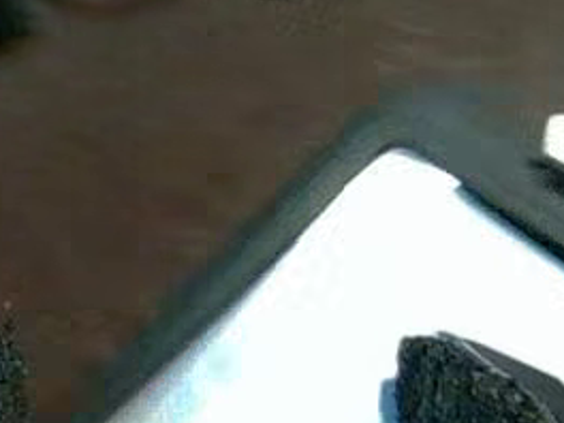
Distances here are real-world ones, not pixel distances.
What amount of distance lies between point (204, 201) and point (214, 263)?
0.60 inches

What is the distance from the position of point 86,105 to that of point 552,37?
0.290ft

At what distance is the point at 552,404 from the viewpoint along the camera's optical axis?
90mm

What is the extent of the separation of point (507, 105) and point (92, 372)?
8.6cm

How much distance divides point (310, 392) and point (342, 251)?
0.03m

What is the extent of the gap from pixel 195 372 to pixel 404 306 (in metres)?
0.03

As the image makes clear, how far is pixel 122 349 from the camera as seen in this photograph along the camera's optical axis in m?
0.13

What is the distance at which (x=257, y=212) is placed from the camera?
14.5 cm

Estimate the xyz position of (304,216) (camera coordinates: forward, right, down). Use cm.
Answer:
(14.2, 0.3, 0.1)

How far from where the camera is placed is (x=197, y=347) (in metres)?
0.12

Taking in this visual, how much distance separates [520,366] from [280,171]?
6.5 centimetres

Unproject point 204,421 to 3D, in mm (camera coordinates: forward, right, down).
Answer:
(116, -11, 29)

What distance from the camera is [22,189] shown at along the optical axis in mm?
154

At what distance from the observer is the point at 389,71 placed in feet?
0.56

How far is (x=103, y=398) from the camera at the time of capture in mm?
119

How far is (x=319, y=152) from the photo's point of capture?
15.5cm

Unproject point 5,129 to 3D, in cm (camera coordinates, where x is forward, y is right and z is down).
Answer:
(16.5, -5.4, -1.6)

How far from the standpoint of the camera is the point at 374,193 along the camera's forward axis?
14.5cm
